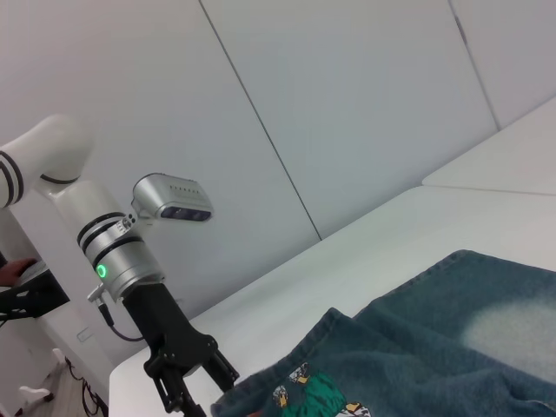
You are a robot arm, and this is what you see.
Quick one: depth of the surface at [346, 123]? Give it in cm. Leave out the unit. 88.4
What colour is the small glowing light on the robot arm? Green
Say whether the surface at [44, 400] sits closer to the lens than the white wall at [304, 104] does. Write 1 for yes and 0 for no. 0
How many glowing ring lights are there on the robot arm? There is one glowing ring light on the arm.
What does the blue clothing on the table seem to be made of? It seems to be made of denim fabric.
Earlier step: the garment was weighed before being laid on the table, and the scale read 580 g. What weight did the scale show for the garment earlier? 580 g
